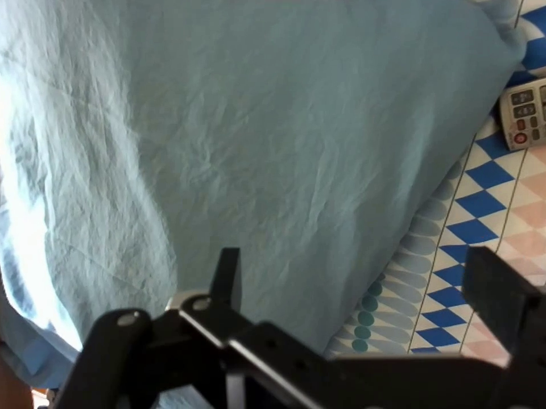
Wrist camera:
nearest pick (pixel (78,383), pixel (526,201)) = pixel (78,383)
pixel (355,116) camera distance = 0.30 meters
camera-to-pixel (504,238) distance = 0.33 meters
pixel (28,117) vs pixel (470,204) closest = pixel (470,204)
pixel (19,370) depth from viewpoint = 0.60 meters
